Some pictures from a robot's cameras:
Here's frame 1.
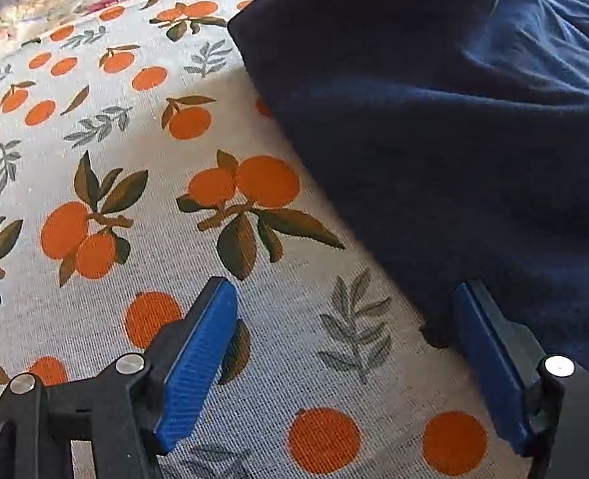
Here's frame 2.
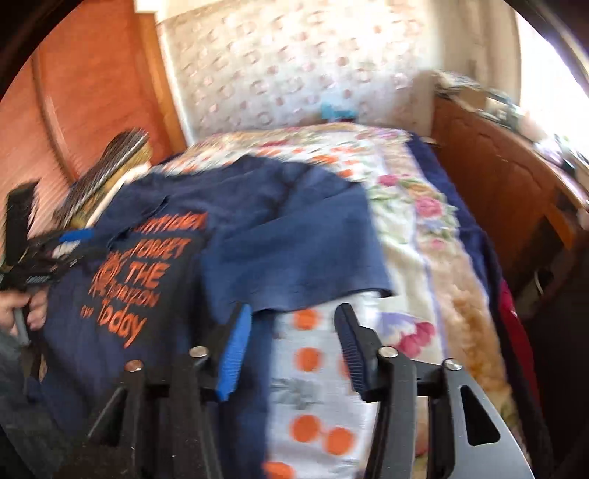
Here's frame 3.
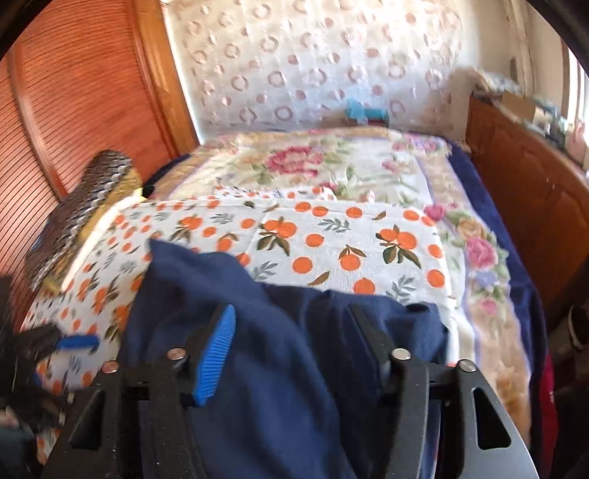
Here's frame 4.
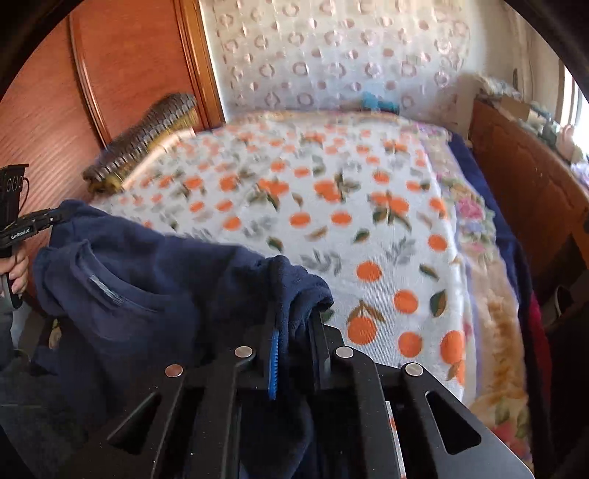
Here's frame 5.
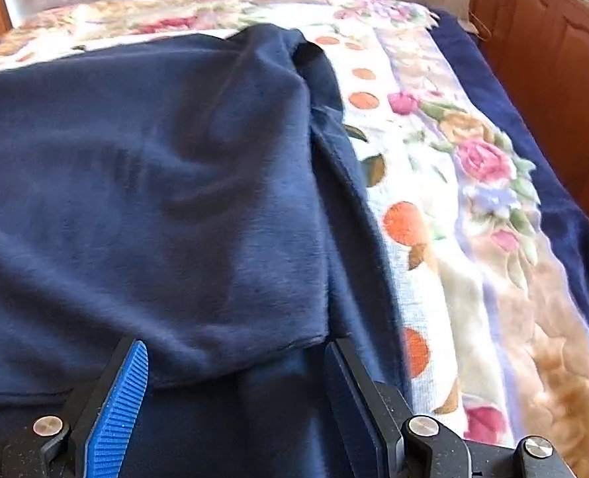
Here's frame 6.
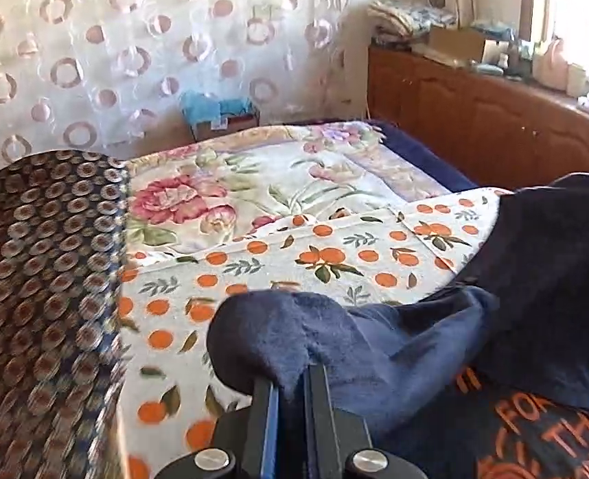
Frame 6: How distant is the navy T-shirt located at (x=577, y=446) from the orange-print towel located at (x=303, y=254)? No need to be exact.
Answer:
Straight line: 30 centimeters.
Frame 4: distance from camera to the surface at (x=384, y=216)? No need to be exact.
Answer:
The camera is 18 centimeters from the surface at (x=384, y=216).
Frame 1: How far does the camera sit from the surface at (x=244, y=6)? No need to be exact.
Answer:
It's 23 centimeters away.
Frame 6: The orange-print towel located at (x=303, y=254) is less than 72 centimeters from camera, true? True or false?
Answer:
True.
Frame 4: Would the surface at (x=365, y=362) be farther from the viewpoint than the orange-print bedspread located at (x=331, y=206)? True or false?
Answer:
False.
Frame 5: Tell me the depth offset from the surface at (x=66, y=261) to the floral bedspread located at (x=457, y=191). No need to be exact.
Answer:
Approximately 47 centimeters.
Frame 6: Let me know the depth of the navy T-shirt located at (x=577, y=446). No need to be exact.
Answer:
Depth: 22 centimeters.
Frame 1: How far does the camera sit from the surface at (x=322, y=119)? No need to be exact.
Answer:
That's 15 centimeters.
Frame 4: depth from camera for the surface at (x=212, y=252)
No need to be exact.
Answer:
The surface at (x=212, y=252) sits about 16 centimeters away.
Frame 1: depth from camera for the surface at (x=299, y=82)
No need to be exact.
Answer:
Approximately 16 centimeters.
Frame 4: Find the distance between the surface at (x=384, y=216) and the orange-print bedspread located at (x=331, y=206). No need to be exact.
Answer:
Somewhere around 5 centimeters.
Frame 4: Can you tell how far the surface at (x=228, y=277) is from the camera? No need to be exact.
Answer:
Approximately 14 centimeters.
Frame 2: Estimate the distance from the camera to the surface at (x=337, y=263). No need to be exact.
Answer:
17 centimeters or so.
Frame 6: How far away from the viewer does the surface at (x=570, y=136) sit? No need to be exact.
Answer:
It's 124 centimeters away.
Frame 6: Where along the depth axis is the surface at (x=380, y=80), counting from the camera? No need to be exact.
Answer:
Around 214 centimeters.
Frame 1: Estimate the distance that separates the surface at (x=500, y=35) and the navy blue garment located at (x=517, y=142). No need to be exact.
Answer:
My estimate is 6 centimeters.
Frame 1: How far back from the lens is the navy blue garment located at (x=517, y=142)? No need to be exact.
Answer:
The camera is 12 centimeters from the navy blue garment located at (x=517, y=142).
